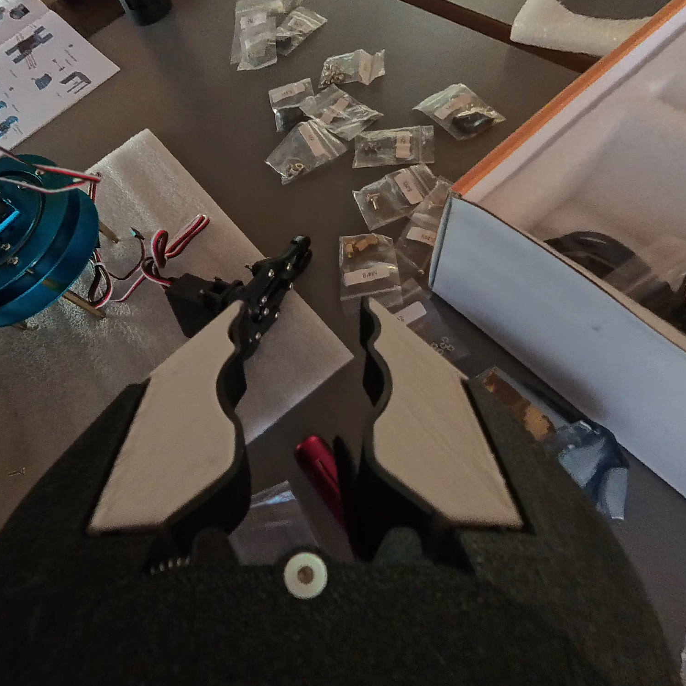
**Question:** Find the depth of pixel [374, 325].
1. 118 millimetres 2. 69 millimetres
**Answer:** 1.

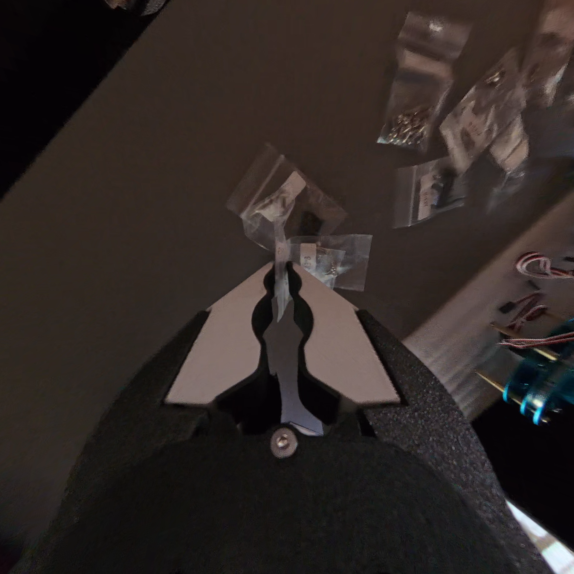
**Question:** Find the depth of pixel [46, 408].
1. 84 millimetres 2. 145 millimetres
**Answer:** 2.

